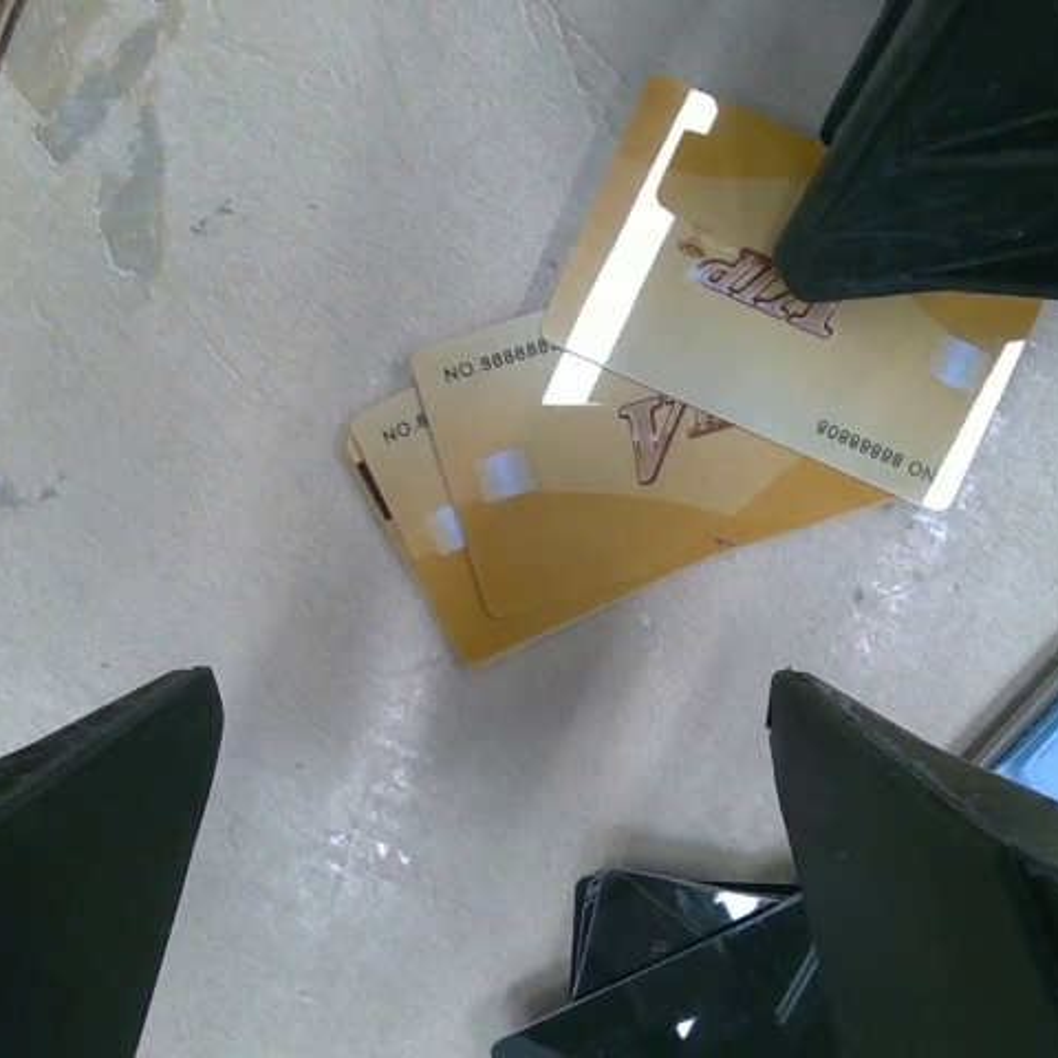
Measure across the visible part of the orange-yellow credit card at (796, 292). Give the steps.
Physical size ≈ 8.9 cm
Opposite edges: (593, 201), (1006, 386)
Size in the image = √((1006 − 593)² + (386 − 201)²) = 453 px
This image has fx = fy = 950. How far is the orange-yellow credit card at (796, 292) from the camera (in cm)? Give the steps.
Depth = focal length × physical size / size in the image = 950 × 8.9 / 453 = 18.7 cm
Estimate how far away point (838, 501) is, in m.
0.190
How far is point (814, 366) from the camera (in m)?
0.186
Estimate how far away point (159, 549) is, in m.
0.196
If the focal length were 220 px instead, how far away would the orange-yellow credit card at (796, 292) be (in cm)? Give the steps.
Depth = focal length × physical size / size in the image = 220 × 8.9 / 453 = 4.3 cm
